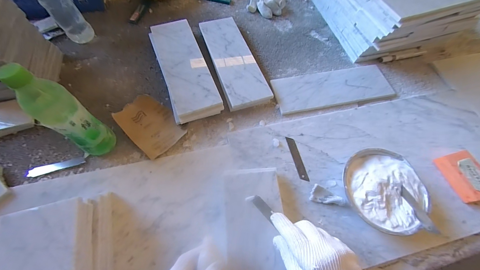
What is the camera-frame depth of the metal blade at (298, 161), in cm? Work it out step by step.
Opposite edges: (289, 137), (305, 180)
True span across the view ≈ 9.6 cm
Apparent span = √((305 - 289)² + (180 - 137)²) = 46 px
Focal length ≈ 210 px
Distance = focal length · true span / apparent span = 210 · 9.6 / 46 = 43.8 cm
